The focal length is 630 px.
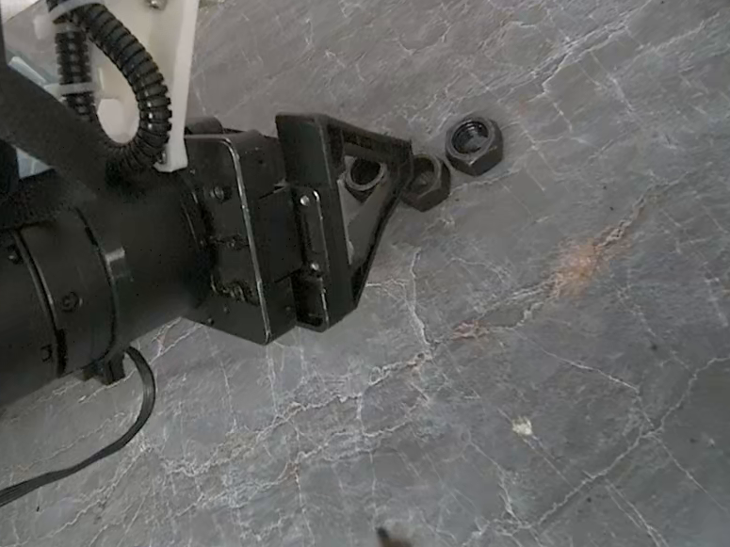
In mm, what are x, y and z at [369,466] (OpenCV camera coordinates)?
(0, 68, 252)

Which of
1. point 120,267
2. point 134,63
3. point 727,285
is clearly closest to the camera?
point 134,63

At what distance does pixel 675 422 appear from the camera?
0.717 feet

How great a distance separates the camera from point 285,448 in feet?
0.88

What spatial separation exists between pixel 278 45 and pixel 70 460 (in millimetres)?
240

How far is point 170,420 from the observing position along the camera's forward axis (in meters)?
0.30

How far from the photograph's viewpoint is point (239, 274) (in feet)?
0.66

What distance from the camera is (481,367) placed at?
24.8 cm

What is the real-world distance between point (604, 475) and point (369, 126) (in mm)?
168

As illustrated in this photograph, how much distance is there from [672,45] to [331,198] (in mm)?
150

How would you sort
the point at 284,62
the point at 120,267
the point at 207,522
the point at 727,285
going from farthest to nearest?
1. the point at 284,62
2. the point at 207,522
3. the point at 727,285
4. the point at 120,267

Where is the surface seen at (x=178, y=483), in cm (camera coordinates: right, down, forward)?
(-8.5, 8.8, 28.4)

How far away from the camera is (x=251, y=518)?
264mm

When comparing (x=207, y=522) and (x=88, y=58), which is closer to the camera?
(x=88, y=58)

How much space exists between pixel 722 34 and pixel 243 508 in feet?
0.82

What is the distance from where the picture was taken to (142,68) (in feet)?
0.53

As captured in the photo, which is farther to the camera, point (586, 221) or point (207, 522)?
point (207, 522)

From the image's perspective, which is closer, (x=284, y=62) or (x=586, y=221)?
(x=586, y=221)

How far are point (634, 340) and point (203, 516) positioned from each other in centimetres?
17.9

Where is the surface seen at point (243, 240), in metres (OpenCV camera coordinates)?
(-0.039, -0.010, 0.196)

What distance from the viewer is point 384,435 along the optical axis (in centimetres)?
25.4

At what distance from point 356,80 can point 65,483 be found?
0.792 feet

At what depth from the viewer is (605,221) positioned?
248 mm
